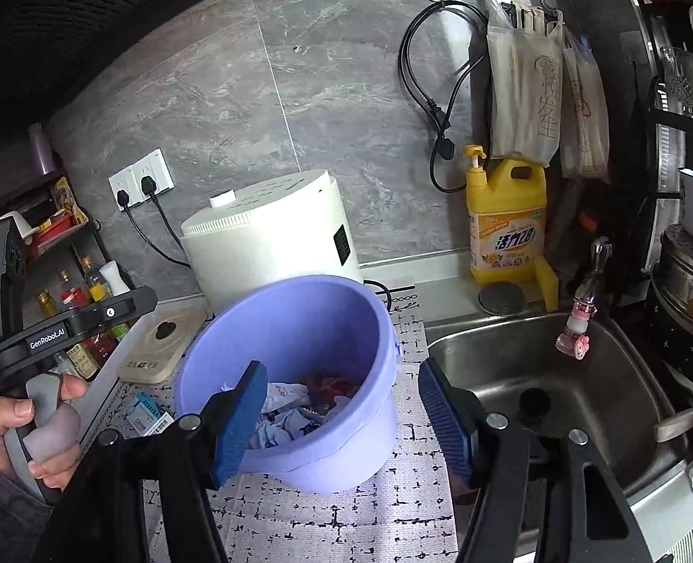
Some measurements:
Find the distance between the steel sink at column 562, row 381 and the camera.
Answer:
Roughly 41.3 centimeters.
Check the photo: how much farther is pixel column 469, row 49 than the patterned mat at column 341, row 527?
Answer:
Roughly 12.6 centimeters.
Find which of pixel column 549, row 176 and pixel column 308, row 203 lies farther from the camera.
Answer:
Pixel column 549, row 176.
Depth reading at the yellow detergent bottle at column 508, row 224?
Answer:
Roughly 42.4 centimeters.
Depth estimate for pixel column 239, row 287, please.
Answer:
Roughly 33.1 centimeters.
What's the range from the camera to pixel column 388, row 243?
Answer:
Roughly 55.1 centimeters.
